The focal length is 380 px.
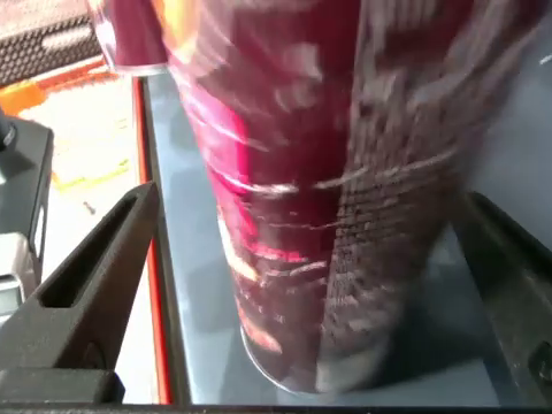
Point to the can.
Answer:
(314, 207)

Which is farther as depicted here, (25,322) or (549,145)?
(549,145)

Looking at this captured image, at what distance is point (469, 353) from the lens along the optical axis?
0.17m

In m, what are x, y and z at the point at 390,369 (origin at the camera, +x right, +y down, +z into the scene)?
(0.051, 0.072, 0.165)

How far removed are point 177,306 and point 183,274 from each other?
0.02 m

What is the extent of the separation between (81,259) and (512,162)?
0.800ft

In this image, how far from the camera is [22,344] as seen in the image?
68 millimetres

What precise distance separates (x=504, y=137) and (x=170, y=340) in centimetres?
24.0

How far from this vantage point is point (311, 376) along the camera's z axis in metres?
0.14

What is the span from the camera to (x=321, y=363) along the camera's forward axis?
0.13 meters

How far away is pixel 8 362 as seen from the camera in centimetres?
6.5

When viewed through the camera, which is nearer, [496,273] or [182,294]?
[496,273]

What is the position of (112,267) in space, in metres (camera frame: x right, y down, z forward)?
(-0.038, 0.014, 0.088)

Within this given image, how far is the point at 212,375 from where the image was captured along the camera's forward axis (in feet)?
0.55

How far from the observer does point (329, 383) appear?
145 mm

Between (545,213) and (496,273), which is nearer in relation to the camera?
(496,273)

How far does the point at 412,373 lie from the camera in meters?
0.16

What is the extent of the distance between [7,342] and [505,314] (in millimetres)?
108
